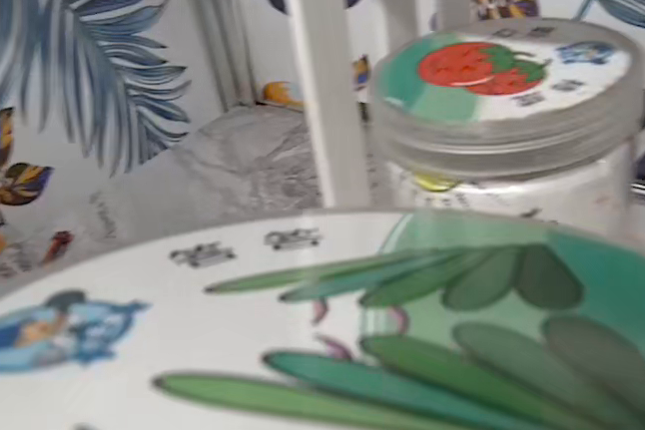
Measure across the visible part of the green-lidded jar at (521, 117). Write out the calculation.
Actual span ~ 7.7 cm
Endpoints: (372, 98), (635, 133)
Apparent span = sqrt((635 - 372)**2 + (133 - 98)**2) = 265 px
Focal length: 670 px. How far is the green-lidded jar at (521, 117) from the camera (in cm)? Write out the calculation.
Depth = focal length * actual span / apparent span = 670 * 7.7 / 265 = 19.5 cm
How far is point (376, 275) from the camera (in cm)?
10.2
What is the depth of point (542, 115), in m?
0.18
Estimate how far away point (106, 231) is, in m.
0.61
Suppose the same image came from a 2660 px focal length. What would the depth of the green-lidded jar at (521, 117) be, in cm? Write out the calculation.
Depth = focal length * actual span / apparent span = 2660 * 7.7 / 265 = 77.3 cm
